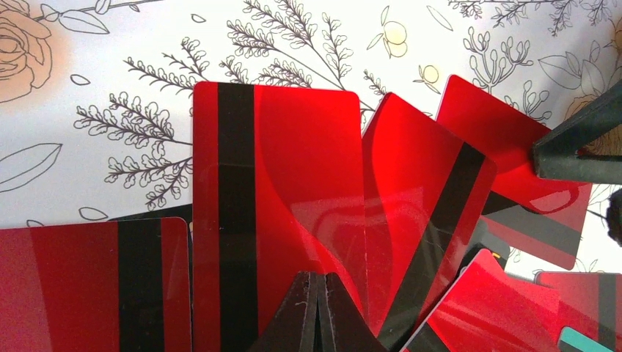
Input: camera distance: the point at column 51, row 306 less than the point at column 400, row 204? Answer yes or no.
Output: yes
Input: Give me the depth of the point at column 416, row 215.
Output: 0.112 meters.
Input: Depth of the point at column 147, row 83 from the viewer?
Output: Roughly 0.091 meters.
